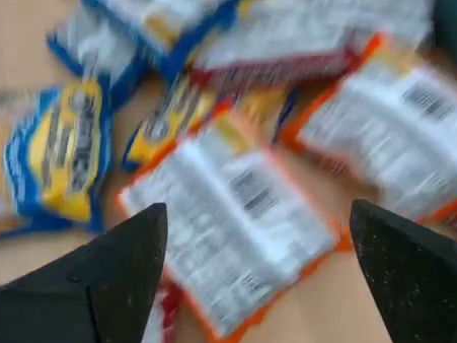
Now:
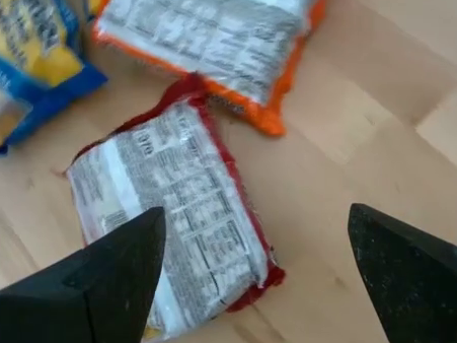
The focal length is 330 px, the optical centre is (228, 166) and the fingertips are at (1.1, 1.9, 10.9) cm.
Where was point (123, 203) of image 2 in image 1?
out of view
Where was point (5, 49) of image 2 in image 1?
[39, 164]
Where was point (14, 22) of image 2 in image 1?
[60, 145]
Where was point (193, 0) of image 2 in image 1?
[209, 219]
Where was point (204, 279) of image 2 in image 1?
out of view
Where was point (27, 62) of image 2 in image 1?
[50, 187]
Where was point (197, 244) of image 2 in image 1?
out of view
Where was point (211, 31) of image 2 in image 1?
[209, 256]
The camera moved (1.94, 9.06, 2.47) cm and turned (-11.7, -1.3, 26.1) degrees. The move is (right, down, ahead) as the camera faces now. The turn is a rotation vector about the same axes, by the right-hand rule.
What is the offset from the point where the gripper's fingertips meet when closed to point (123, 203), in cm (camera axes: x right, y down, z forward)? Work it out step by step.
Match in image 1: out of view, so can't triangulate
Estimated depth ≈ 18.7 cm
Right of the camera = (x - centre x) · depth / focal length = (123 - 228) · 18.7 / 330 = -6.0 cm
Down from the camera = (y - centre y) · depth / focal length = (203 - 166) · 18.7 / 330 = 2.1 cm
From the fingertips = (right, down, depth) - fingertips = (-6.0, 2.1, 18.7) - (1.1, 1.9, 10.9) = (-7.1, 0.2, 7.8) cm
Between the fingers? no
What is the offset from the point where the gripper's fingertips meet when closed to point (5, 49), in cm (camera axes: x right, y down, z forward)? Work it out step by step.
Match in image 1: (39, 164)
Lens distortion: small
Corrected for the turn = (39, 164) rotated by (11.7, 1.3, -26.1) degrees = (52, 180)
Shift in y = 180 - 49 = 131 px
Pixels from centre = 180 - 166 = 14 px
Depth = (focal length · move down - pixels from centre · move ahead) / shift = (330 · 9.06 - 14 · 2.47) / 131 = (2989.8 - 34.58) / 131 = 2955.22 / 131 = 22.6 cm
Right of the camera ≈ -15.5 cm
Down from the camera ≈ -8.1 cm
From the fingertips = (right, down, depth) - fingertips = (-15.5, -8.1, 22.6) - (1.1, 1.9, 10.9) = (-16.6, -10.0, 11.7) cm
Between the fingers? no
